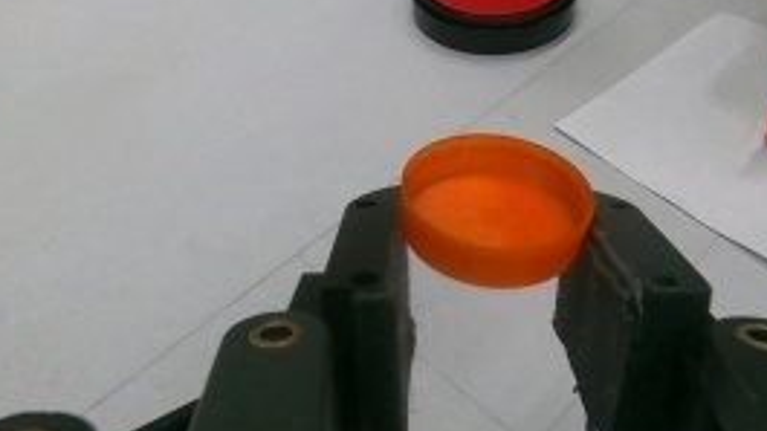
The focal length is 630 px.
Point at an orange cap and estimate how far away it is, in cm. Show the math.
Position in the image: (496, 198)
Edge pixels: (403, 209), (594, 209)
Apparent span = 594 - 403 = 191 px
Physical span: about 3.2 cm
Depth = focal length * physical span / apparent span = 630 * 3.2 / 191 = 10.6 cm
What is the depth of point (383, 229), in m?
0.098
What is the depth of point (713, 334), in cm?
7.9
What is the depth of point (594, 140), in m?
0.214
